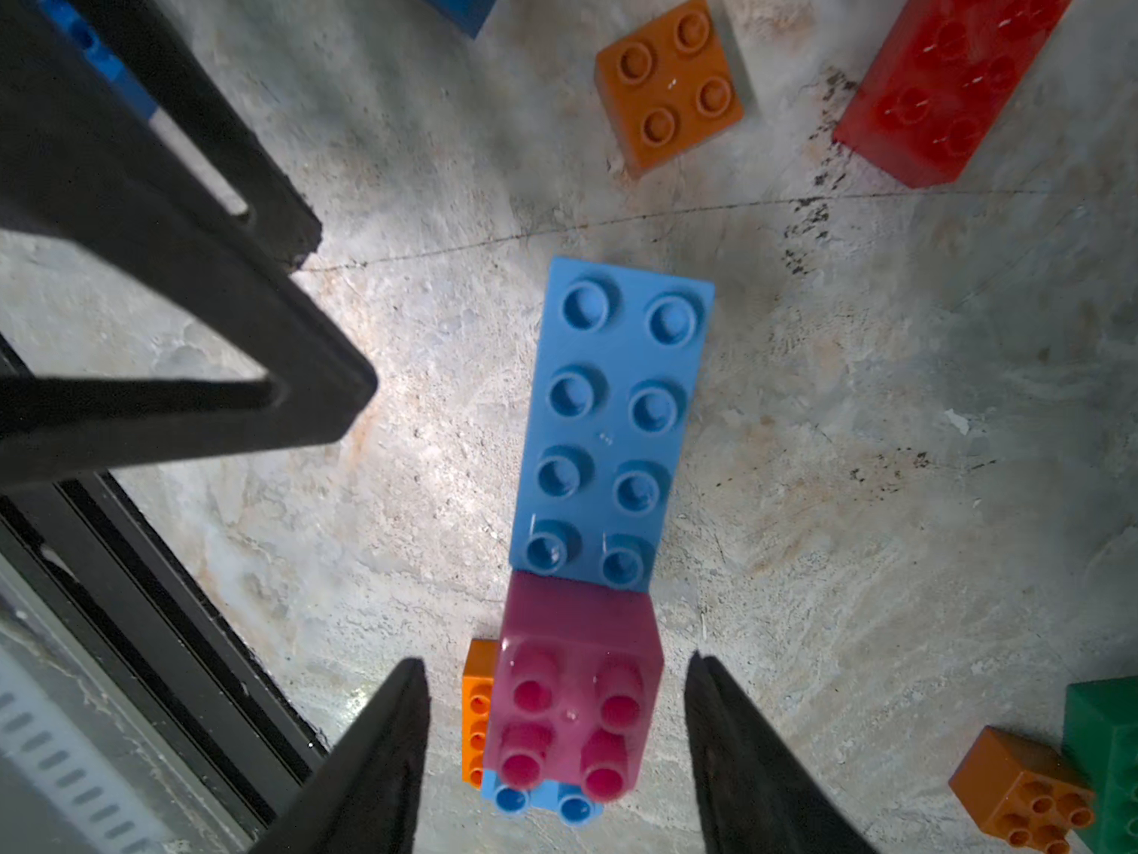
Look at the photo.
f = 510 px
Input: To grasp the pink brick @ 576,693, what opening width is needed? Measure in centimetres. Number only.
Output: 3.1
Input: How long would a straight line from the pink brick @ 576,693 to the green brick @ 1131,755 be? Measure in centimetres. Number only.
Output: 24.2
